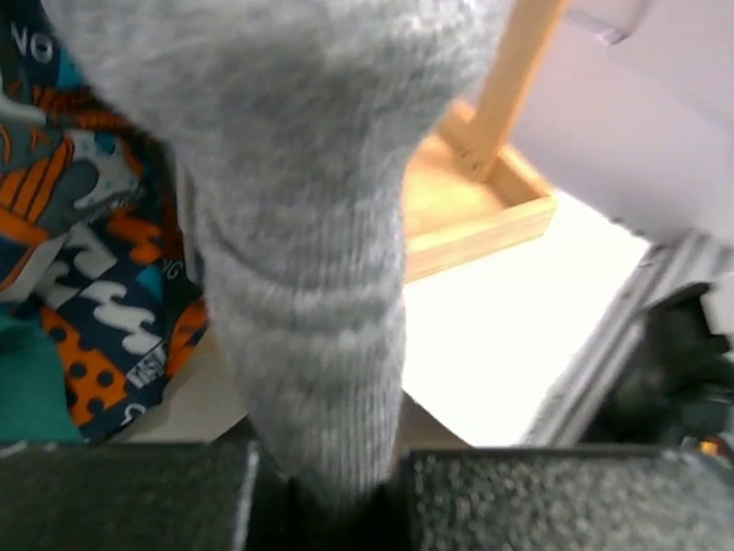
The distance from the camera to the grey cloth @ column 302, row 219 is 57 mm.
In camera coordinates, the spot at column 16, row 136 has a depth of 260 mm.
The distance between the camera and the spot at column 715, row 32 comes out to 573 mm.
